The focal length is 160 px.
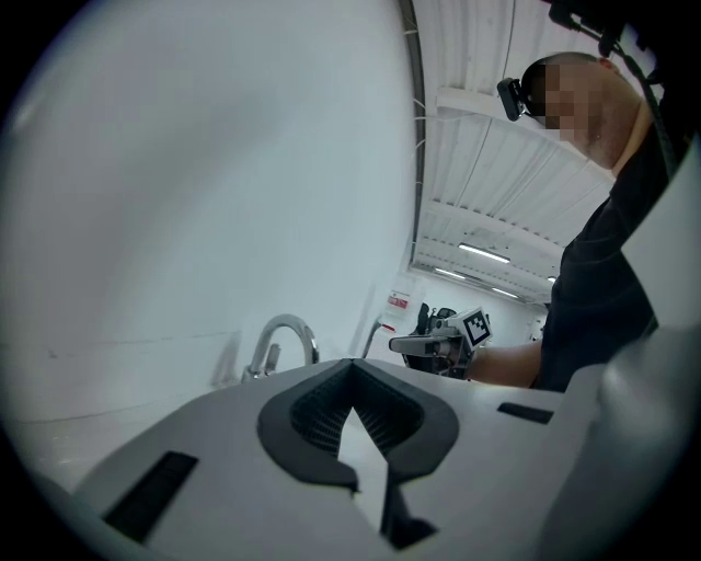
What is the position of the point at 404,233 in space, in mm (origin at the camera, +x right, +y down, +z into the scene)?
(828, -712, 2473)

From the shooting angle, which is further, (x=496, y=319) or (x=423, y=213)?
(x=496, y=319)

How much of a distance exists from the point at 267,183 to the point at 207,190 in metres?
0.124

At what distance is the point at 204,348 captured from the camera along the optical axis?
0.816ft

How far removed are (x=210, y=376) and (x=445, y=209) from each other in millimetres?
3419

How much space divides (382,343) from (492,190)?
8.328 ft

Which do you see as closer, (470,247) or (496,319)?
(470,247)

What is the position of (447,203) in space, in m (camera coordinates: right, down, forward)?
(1.706, -1.360, 2.571)

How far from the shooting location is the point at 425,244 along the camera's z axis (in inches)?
197.41

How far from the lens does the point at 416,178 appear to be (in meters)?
2.048

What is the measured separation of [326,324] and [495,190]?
2756 mm

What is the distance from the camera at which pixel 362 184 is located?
670mm

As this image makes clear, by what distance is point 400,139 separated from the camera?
3.146 ft

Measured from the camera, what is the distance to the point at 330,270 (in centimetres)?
64.5

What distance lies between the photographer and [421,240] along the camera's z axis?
4.821m

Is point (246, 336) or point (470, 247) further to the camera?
point (470, 247)

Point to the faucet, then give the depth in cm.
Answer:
(262,353), 29.2 cm

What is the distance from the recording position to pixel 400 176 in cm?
124.5
